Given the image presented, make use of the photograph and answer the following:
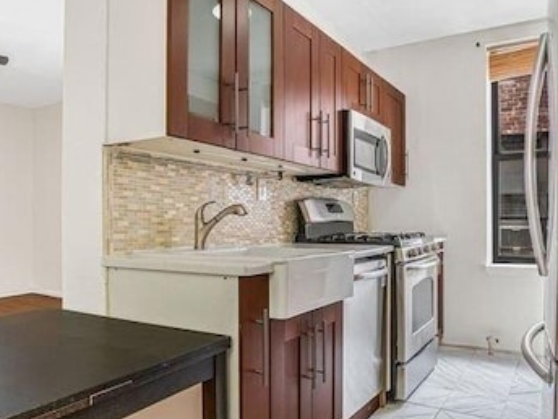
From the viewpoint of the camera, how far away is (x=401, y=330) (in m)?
2.60

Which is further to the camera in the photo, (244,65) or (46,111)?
(46,111)

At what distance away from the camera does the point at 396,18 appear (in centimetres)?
348

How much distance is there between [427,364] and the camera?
301cm

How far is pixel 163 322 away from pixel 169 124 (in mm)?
682

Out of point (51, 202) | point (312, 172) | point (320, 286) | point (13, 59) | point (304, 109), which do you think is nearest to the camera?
point (320, 286)

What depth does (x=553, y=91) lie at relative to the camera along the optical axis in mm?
1008

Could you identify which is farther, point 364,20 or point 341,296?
point 364,20

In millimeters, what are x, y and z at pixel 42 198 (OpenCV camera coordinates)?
(-3229, -139, 6213)

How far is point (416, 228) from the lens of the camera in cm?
396

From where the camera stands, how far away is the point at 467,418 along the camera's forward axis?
8.16 feet

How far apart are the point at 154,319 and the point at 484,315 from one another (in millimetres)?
2959

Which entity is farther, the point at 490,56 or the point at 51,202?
the point at 51,202

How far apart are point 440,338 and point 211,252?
2.53 meters

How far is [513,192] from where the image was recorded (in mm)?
3722

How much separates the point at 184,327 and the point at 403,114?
9.86ft

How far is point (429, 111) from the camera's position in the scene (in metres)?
3.94

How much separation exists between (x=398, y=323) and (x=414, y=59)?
95.5 inches

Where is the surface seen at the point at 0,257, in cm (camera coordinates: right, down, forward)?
(-365, 63, 591)

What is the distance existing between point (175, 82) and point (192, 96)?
0.37 ft

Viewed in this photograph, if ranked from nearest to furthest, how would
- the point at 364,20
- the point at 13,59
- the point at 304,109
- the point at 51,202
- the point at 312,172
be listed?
the point at 304,109
the point at 312,172
the point at 364,20
the point at 13,59
the point at 51,202

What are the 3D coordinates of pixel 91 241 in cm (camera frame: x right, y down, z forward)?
(-72, 12, 175)

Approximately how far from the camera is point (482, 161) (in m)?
3.73
